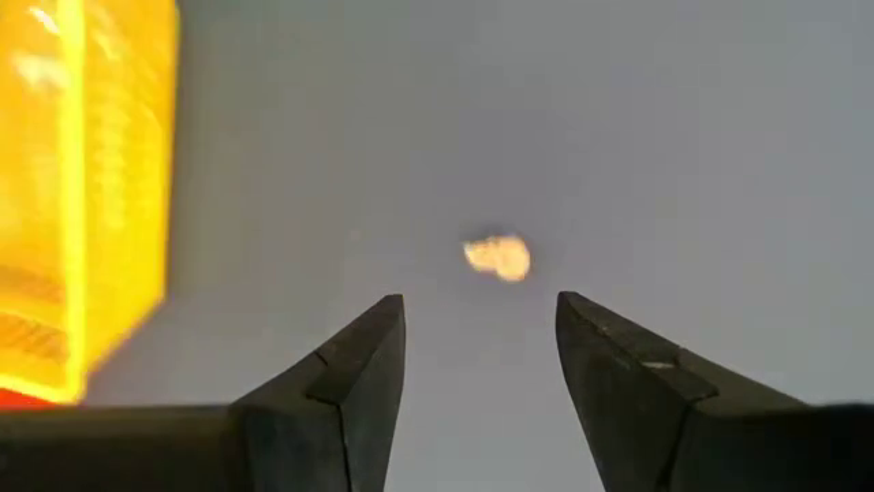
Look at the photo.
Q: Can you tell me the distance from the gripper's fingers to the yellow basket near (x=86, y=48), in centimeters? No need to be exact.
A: I estimate 13 cm.
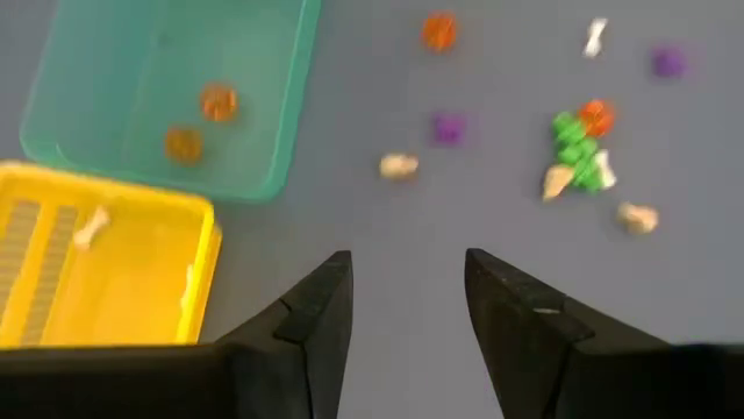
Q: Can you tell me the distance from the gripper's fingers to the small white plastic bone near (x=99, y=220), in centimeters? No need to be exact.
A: I estimate 23 cm.
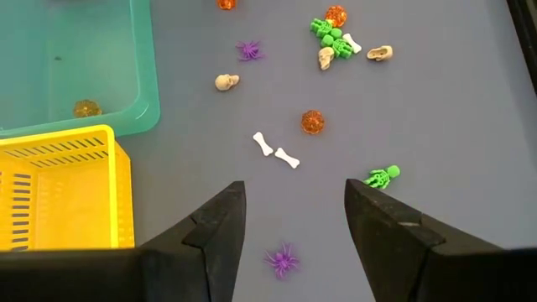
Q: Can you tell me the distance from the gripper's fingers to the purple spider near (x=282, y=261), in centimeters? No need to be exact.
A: I estimate 16 cm.
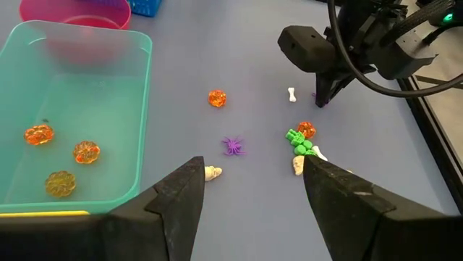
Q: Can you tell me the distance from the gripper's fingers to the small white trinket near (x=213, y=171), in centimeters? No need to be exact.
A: I estimate 15 cm.
